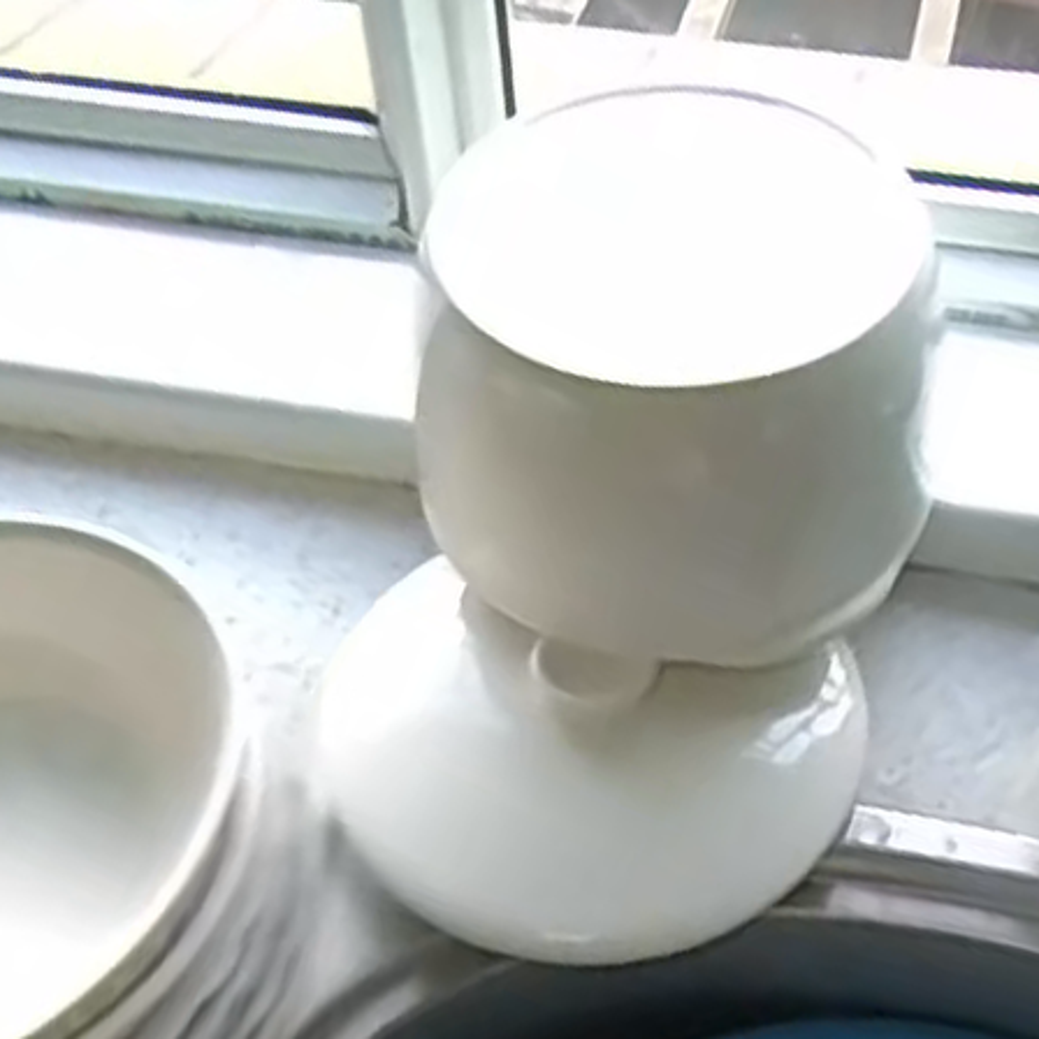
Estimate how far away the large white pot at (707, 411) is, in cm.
53.7
